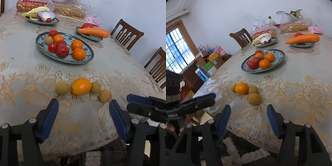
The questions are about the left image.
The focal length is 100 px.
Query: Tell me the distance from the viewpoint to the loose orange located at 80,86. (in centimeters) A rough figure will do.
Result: 17 centimeters.
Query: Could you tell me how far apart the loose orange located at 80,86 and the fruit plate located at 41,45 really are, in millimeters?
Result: 161 millimeters.
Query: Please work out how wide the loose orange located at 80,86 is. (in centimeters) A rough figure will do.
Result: 4 centimeters.
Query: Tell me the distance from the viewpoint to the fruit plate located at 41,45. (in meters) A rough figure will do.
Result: 0.24 meters.
